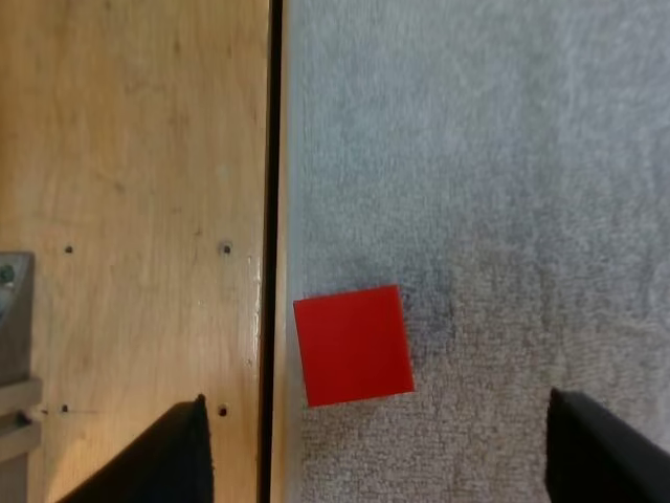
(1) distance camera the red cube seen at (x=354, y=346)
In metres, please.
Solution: ~0.231 m.
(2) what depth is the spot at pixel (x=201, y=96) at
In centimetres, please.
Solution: ~28.3 cm.
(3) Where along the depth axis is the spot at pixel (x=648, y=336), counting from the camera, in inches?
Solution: ~10.4 in.
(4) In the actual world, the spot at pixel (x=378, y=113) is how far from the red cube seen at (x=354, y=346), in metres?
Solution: ~0.107 m.
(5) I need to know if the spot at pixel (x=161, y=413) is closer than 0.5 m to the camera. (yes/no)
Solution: Yes.
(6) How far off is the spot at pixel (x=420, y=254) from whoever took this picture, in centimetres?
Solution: ~27.2 cm.
